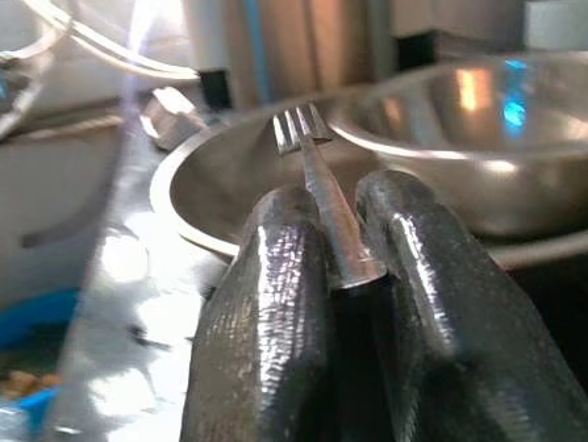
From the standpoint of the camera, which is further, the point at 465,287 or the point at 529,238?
the point at 529,238

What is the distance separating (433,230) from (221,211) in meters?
0.14

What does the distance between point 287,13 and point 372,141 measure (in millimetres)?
169

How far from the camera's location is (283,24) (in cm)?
30.9

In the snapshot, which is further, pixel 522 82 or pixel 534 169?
pixel 522 82

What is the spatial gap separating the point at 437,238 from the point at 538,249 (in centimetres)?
6.6

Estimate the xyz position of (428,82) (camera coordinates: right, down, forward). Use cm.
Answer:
(5.7, -5.9, 22.6)

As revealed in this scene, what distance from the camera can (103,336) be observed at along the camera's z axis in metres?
0.17

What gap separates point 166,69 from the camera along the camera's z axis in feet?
1.48

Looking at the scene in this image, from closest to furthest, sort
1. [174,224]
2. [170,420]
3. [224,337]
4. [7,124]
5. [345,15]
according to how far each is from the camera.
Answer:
[224,337] → [170,420] → [174,224] → [345,15] → [7,124]

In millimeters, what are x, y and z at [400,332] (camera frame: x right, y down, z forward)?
(13, 14, 66)

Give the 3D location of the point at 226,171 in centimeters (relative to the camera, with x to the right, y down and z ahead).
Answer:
(-2.9, -2.1, 22.7)

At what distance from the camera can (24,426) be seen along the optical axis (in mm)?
113

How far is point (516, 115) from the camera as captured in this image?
0.21m

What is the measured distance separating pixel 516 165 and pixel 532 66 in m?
0.09

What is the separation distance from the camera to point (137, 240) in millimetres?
227

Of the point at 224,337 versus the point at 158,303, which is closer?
the point at 224,337

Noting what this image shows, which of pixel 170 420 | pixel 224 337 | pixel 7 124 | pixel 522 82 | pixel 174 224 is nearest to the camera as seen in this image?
pixel 224 337

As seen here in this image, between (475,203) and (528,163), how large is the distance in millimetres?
21

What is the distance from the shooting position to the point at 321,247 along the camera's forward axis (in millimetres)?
74

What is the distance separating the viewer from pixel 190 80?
17.82 inches

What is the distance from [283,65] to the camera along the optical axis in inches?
12.55
